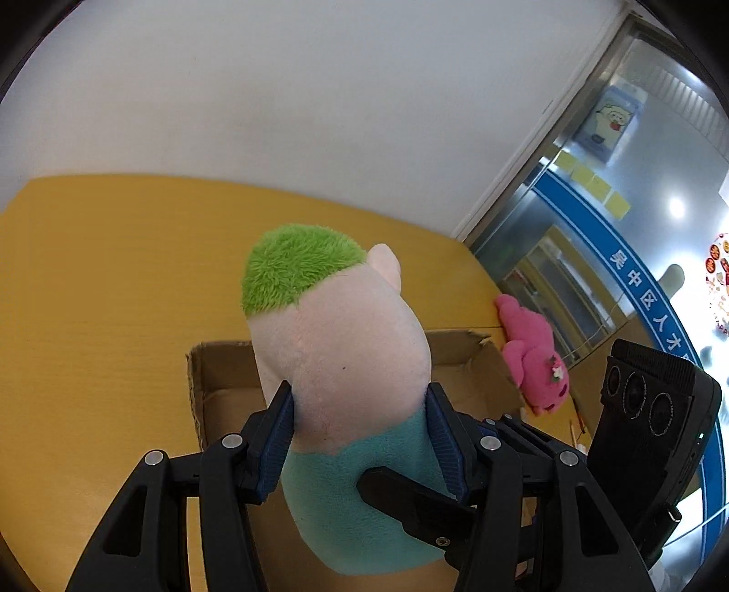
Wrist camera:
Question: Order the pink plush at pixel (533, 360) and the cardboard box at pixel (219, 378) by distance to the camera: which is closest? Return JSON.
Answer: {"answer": "cardboard box"}

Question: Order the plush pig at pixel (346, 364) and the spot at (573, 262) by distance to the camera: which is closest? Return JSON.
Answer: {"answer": "plush pig at pixel (346, 364)"}

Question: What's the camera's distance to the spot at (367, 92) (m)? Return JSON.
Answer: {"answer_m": 0.453}

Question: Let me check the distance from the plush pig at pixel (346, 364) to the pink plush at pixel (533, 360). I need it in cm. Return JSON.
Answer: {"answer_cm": 56.2}

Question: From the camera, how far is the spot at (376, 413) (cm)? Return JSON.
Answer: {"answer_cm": 10.6}

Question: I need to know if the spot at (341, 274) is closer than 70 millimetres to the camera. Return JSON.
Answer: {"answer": false}

